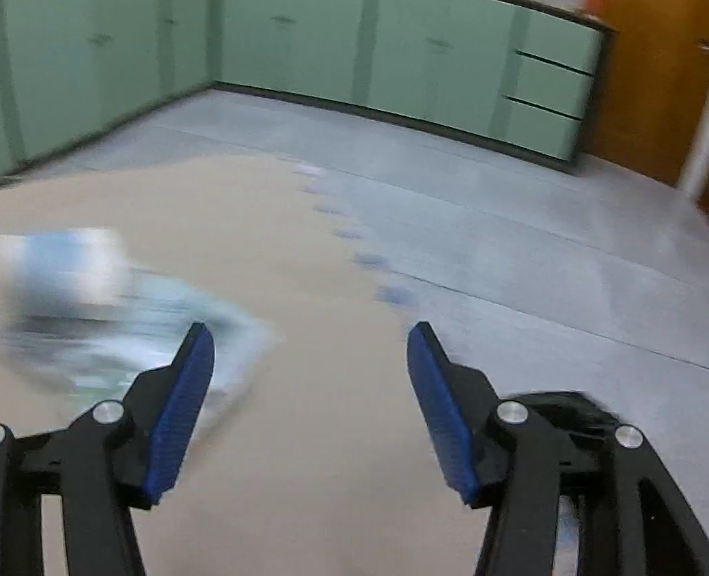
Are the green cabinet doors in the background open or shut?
Shut
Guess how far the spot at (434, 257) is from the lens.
Approximately 120.9cm
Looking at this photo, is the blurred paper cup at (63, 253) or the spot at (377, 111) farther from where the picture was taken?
The spot at (377, 111)
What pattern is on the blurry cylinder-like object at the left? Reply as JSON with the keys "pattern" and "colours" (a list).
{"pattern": "wide bands", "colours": ["white", "blue"]}
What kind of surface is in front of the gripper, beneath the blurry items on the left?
A plain tan tabletop
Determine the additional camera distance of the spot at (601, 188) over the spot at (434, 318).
Approximately 80.7cm
